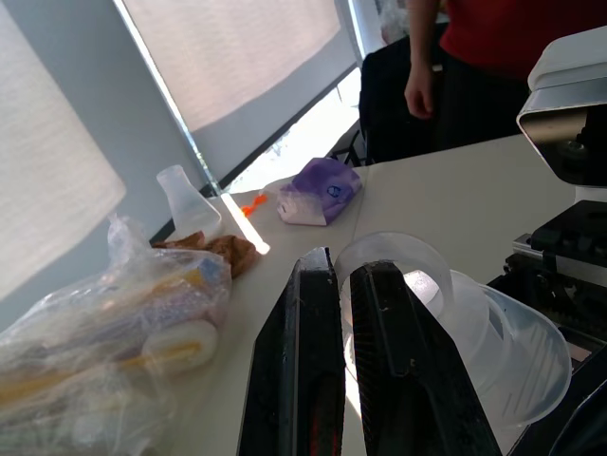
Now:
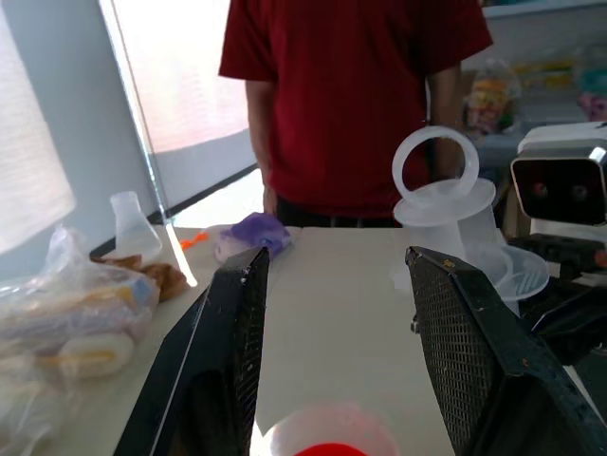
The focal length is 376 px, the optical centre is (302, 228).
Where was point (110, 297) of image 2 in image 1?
[179, 284]
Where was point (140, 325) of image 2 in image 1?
[219, 307]
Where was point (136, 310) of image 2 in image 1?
[209, 292]
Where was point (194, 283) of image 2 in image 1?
[265, 250]
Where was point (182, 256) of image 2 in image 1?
[246, 223]
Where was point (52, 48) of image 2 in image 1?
[61, 31]
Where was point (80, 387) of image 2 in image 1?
[171, 386]
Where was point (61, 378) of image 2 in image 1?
[149, 381]
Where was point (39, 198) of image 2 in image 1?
[90, 193]
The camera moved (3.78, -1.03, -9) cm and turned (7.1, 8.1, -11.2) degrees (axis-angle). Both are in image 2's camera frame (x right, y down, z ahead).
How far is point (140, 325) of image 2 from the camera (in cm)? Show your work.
Match in image 1: (219, 307)
Lens distortion: small
Without the rotation = (219, 307) rotated by (-7.1, -8.1, 11.2) degrees = (138, 337)
Parallax in y = 337 - 325 = 12 px
Pixels from centre = 337 - 228 = 109 px
Depth = (focal length * move down - pixels from centre * move ahead) / parallax = (376 * (-1.03) - 109 * (-9)) / 12 = (-387.28 - (-981)) / 12 = 593.72 / 12 = 49.5 cm
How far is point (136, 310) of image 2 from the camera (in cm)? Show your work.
Match in image 1: (209, 292)
Lens distortion: small
Without the rotation = (209, 292) rotated by (-7.1, -8.1, 11.2) degrees = (130, 319)
Parallax in y = 319 - 310 = 9 px, too small to triangulate
Depth ≈ 49.1 cm
